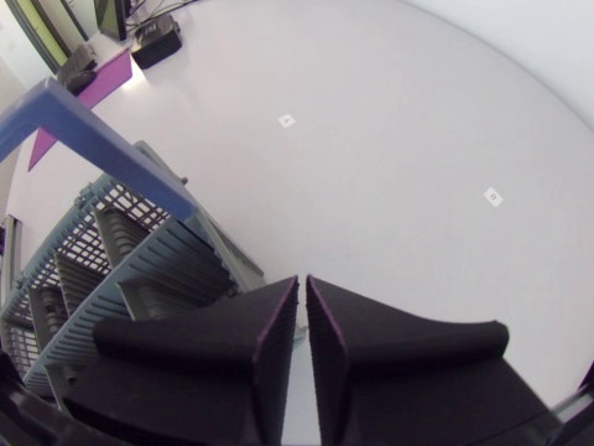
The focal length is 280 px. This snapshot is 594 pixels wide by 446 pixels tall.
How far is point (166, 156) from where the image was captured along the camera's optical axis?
0.318 m

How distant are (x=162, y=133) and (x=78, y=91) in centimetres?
45.8

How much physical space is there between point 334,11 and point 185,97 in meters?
0.320

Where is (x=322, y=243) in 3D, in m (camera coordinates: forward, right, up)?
(0.236, 0.021, -0.017)

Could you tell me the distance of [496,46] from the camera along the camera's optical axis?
31.4cm

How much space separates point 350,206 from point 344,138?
8.0cm

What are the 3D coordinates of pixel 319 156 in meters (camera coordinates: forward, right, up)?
(0.273, 0.023, 0.065)

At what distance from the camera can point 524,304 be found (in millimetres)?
175

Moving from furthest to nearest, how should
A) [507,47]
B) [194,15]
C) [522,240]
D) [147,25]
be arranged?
[194,15]
[147,25]
[507,47]
[522,240]

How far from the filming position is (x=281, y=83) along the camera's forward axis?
0.336 metres

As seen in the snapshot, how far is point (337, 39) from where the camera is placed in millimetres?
367

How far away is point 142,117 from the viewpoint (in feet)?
1.216

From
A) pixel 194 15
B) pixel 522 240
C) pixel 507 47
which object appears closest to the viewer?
pixel 522 240

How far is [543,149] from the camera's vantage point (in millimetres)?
227

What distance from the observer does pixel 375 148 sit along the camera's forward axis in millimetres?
266

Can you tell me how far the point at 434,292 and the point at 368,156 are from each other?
14.2 centimetres

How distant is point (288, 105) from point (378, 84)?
0.114 metres

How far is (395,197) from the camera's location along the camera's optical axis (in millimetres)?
240

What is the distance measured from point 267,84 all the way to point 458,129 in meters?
0.244

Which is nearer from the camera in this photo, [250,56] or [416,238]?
[416,238]

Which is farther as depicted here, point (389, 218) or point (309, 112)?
point (309, 112)

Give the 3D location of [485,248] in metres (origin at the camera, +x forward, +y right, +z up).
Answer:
(0.204, 0.163, -0.024)

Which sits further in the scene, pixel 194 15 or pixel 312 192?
pixel 194 15
